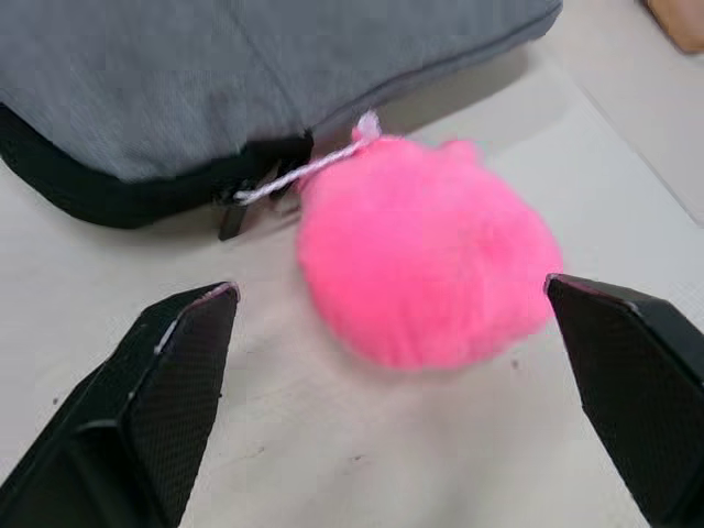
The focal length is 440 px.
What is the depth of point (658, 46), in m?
0.331
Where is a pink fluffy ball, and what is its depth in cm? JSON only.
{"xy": [424, 270], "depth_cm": 13.0}
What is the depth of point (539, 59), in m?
0.265
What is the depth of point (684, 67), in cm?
33.3
